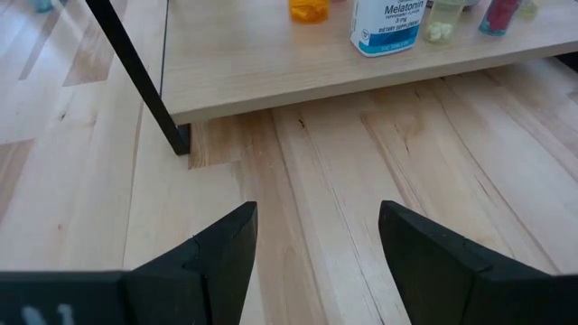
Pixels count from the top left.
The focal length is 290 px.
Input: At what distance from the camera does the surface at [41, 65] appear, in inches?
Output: Depth: 13 inches.
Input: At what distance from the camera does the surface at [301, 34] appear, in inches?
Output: Depth: 11 inches.
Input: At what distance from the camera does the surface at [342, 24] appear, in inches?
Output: Depth: 11 inches.
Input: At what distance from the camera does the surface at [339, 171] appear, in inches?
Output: Depth: 9 inches.
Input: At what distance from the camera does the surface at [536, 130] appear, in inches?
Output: Depth: 10 inches.
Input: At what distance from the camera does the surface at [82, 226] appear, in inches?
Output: Depth: 8 inches.
